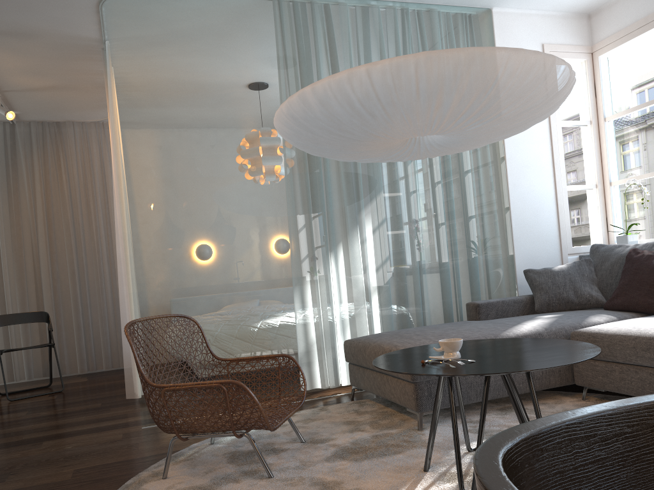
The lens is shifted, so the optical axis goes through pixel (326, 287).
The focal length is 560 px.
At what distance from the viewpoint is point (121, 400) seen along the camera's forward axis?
456 cm

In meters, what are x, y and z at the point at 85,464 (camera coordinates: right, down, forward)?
(-1.22, 0.90, 2.86)

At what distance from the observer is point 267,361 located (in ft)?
9.76

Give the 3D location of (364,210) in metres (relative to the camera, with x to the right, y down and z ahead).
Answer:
(0.27, -0.55, 4.02)

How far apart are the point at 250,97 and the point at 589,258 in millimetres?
2616

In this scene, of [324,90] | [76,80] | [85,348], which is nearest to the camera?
[324,90]

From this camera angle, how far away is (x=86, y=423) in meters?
3.82

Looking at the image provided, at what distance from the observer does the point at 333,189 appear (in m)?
3.95

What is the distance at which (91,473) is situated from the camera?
8.84 ft

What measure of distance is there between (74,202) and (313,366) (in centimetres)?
375

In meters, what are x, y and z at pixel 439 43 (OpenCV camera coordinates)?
(0.85, -1.83, 4.24)

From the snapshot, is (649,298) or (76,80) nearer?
(649,298)

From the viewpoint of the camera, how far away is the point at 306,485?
2.24 metres

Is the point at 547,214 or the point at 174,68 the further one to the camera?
the point at 547,214

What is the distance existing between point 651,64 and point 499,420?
30.6 m

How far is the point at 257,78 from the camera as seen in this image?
3.78m

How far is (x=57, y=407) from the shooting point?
14.8 ft

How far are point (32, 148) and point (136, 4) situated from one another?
314 cm

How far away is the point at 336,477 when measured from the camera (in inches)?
90.1

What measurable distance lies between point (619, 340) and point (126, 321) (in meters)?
3.31

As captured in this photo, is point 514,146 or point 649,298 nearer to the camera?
point 649,298

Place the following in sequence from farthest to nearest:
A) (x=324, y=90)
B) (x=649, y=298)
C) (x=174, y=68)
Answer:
(x=174, y=68), (x=649, y=298), (x=324, y=90)

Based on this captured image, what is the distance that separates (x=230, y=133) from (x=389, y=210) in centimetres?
123
